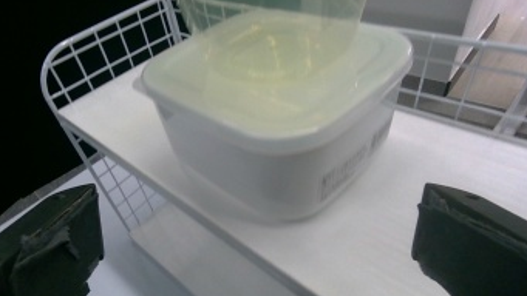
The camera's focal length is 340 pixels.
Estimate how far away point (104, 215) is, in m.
0.487
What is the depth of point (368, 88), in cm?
14.8
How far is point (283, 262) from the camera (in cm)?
16.1
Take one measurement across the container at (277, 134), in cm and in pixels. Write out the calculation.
Actual size ≈ 13.6 cm
Edge pixels: (142, 85), (386, 134)
Size in the image = sqrt((386 - 142)^2 + (134 - 85)^2) = 249 px
